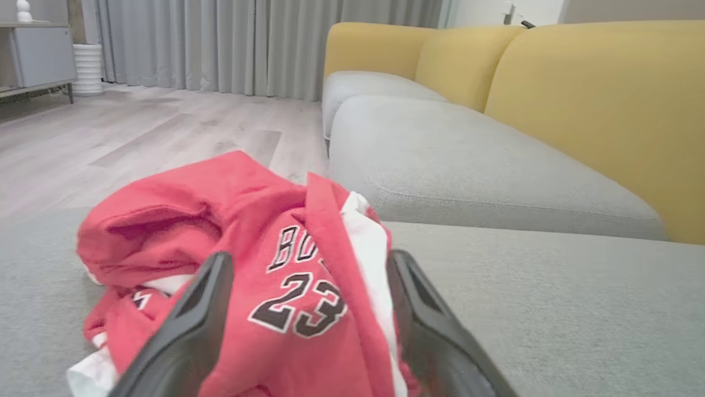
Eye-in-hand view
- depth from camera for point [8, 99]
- 237.5 centimeters
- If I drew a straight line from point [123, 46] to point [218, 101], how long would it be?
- 113.0 centimeters
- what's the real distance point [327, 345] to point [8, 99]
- 328.7 centimeters
